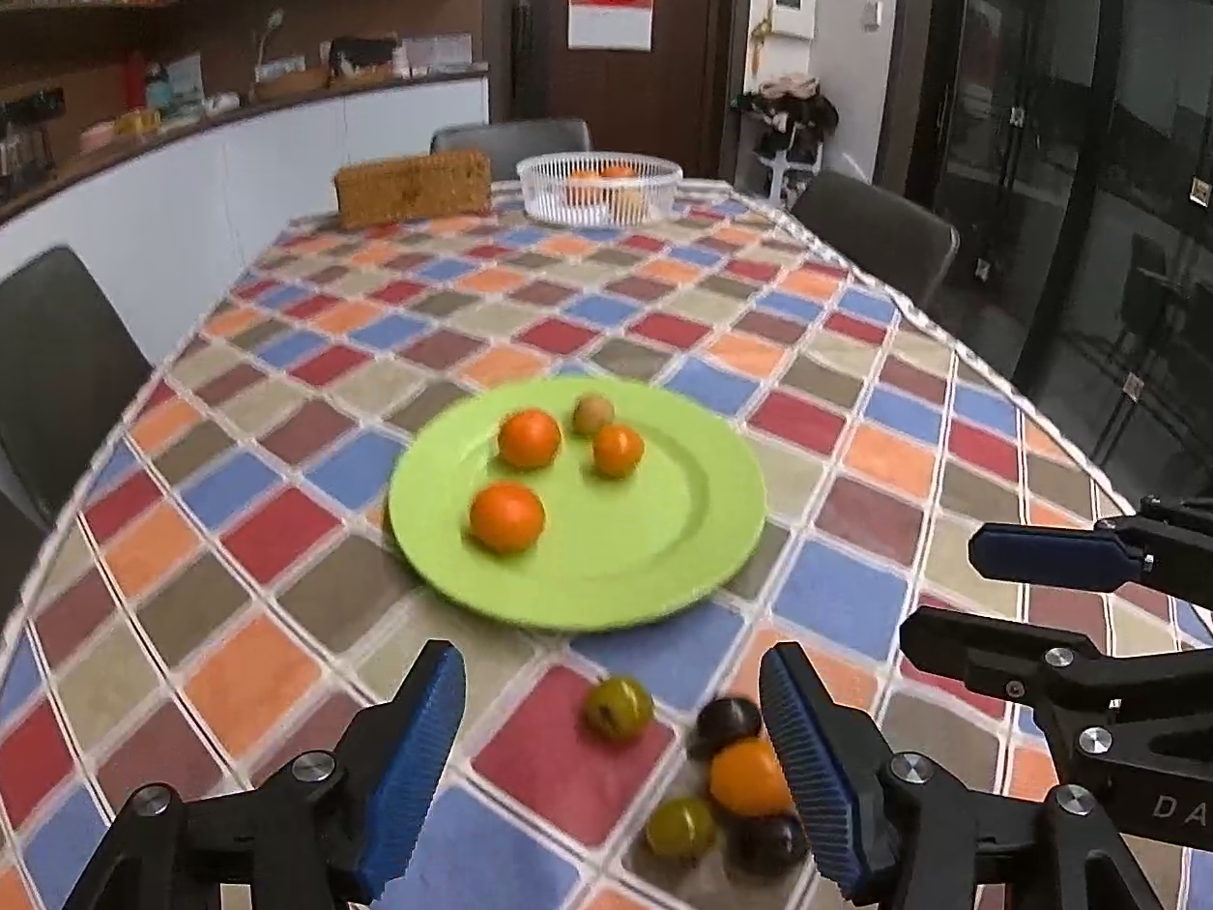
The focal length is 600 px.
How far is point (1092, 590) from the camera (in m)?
0.14
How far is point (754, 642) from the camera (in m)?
0.29
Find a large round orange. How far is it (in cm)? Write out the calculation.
Pixel: (503, 513)
Opposite edges: (469, 517), (544, 517)
Apparent size = 544 - 469 = 75 px
Actual size ≈ 4.0 cm
Depth = focal length * actual size / apparent size = 600 * 4.0 / 75 = 32.0 cm
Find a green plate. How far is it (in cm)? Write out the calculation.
Pixel: (637, 547)
Opposite edges: (389, 504), (765, 504)
Apparent size = 765 - 389 = 376 px
Actual size ≈ 21.7 cm
Depth = focal length * actual size / apparent size = 600 * 21.7 / 376 = 34.6 cm
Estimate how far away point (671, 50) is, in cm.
190.4
